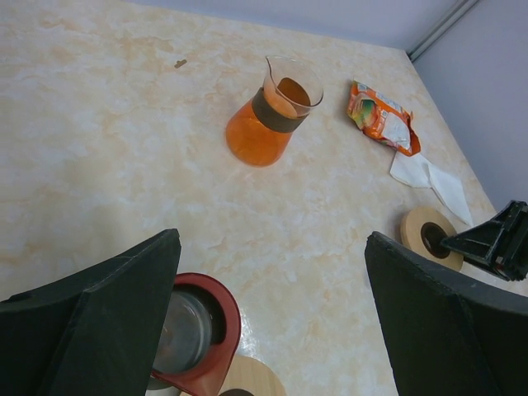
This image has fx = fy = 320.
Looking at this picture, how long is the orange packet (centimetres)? 15.3
